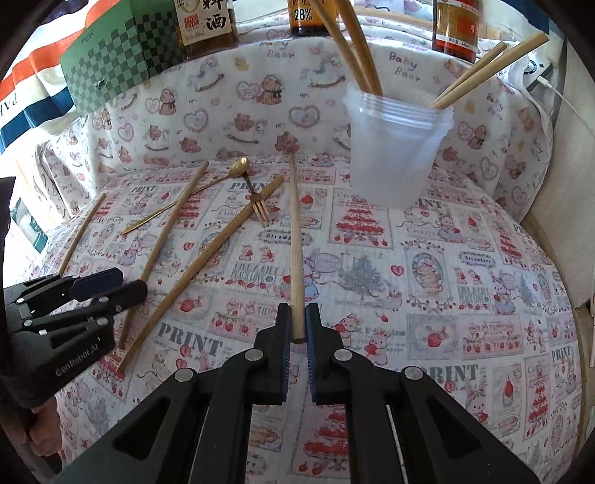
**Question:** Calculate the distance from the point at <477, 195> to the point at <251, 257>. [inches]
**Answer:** Close to 10.9 in.

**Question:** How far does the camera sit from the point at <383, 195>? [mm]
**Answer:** Approximately 196 mm.

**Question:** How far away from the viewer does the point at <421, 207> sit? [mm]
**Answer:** About 203 mm.

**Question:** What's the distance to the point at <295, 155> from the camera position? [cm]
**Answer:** Roughly 27.2 cm.

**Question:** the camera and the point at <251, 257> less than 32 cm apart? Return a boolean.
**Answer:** true

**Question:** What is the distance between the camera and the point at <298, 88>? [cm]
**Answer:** The depth is 20.2 cm.

